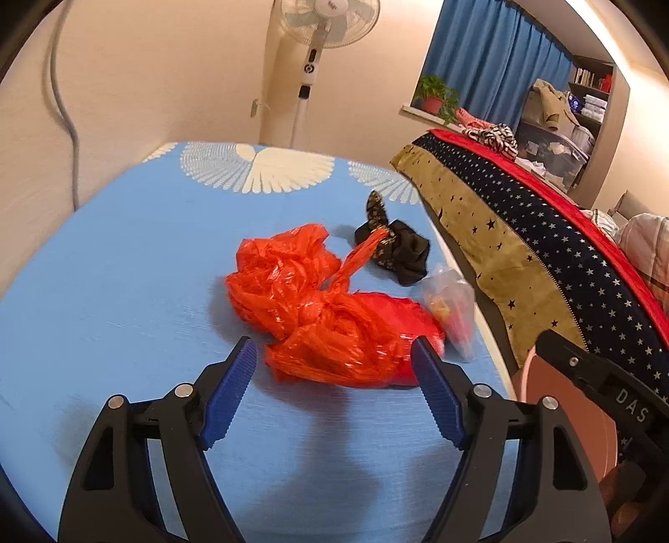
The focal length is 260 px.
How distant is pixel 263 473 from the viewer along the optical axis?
0.095 meters

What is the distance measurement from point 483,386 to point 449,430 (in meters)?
0.019

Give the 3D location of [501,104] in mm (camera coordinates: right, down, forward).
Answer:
(1505, -1517, 1576)

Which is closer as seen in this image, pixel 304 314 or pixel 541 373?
pixel 304 314

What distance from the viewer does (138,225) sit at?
0.203 metres

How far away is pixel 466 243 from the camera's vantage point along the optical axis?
576mm

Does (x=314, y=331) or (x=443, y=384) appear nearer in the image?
(x=443, y=384)

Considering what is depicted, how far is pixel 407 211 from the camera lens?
1.072ft

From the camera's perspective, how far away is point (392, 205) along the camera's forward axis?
0.338 metres

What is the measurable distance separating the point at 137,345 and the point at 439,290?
0.216 m

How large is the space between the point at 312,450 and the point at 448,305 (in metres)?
0.131

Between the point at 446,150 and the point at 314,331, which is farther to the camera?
the point at 446,150

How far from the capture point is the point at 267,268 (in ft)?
0.471

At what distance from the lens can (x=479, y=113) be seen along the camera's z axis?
165.4cm

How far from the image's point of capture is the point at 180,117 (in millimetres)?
394

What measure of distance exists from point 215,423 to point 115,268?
182 mm

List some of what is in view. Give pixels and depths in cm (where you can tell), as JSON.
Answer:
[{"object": "pink bin", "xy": [584, 425]}, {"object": "crumpled orange-red plastic bag", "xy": [326, 309], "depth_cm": 14.2}, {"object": "grey cable", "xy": [71, 128]}, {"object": "blue tablecloth", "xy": [126, 293], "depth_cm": 14.8}, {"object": "clear plastic bag", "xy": [452, 309]}]

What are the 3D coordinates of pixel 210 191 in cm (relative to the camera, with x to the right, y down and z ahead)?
(-15.6, -10.3, 28.5)
